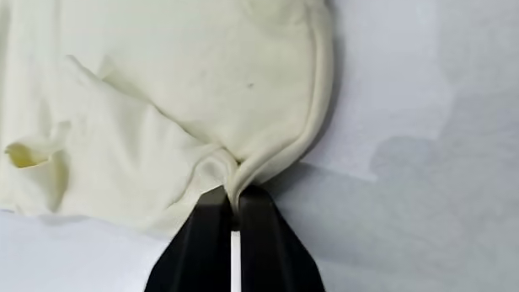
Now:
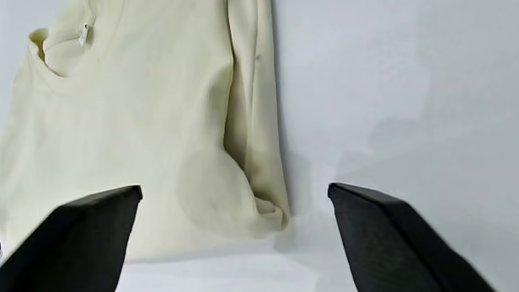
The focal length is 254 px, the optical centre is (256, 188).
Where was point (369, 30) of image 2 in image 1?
out of view
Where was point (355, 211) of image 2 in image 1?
on the gripper
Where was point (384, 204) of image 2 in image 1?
on the gripper
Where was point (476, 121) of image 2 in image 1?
out of view
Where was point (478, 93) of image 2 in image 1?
out of view
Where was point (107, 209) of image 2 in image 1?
on the gripper
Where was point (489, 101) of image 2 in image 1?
out of view
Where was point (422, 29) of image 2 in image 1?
out of view
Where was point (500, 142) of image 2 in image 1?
out of view
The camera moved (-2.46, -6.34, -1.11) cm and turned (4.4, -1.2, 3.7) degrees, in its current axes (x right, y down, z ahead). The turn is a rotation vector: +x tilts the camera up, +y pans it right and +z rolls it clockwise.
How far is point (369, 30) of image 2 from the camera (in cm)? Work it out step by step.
Same point in image 1: out of view, so can't triangulate
Depth ≈ 11.1 cm
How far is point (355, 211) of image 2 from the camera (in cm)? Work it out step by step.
Same point in image 1: it moves with the camera, so can't triangulate
Depth ≈ 7.7 cm
